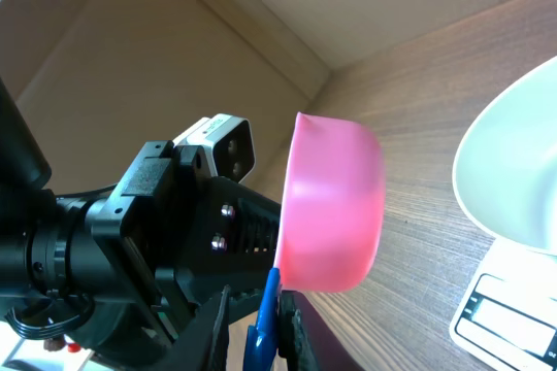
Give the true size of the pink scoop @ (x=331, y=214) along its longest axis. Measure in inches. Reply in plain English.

It's 2.6 in long.

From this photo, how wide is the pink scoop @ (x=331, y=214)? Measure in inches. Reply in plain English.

roughly 1.4 in

